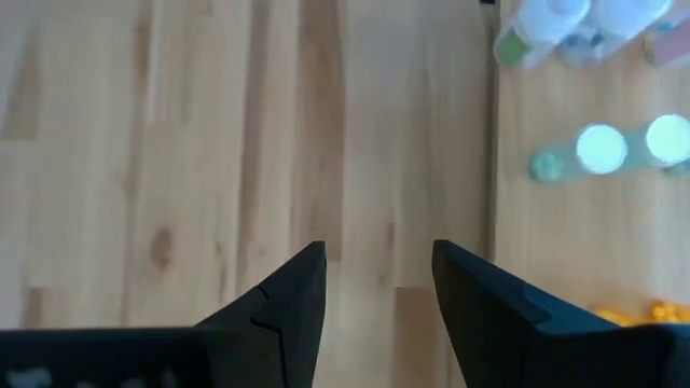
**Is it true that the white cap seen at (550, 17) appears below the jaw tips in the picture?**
no

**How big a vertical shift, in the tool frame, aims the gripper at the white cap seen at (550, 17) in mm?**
up 81mm

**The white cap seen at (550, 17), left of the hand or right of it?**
right

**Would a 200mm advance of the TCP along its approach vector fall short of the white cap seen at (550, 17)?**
no

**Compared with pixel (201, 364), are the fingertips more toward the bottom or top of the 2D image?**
top

